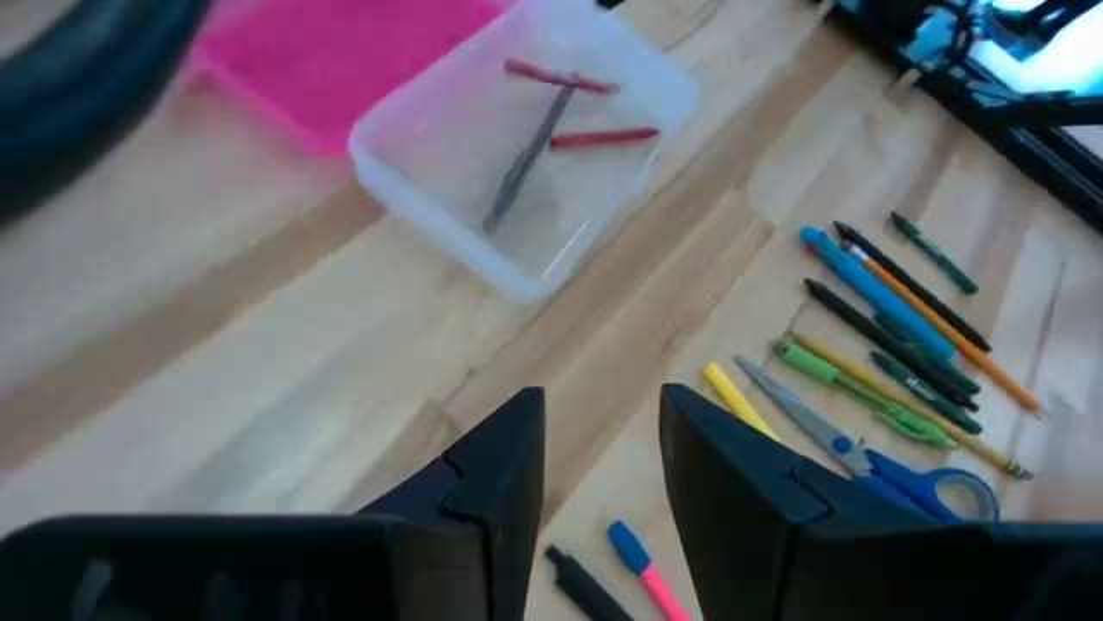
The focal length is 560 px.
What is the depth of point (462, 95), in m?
0.354
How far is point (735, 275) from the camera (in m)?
0.369
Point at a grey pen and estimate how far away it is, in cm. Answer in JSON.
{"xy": [523, 164], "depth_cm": 35.1}
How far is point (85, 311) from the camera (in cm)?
24.6
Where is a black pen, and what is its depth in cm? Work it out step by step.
Position in the image: (905, 354)
Edge pixels: (805, 280), (976, 408)
Size in pixels = √((976 - 805)² + (408 - 280)²) = 214 px
True size ≈ 14.5 cm
Depth = focal length × true size / size in pixels = 560 × 14.5 / 214 = 37.9 cm
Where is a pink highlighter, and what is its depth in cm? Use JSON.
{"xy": [623, 537], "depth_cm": 26.8}
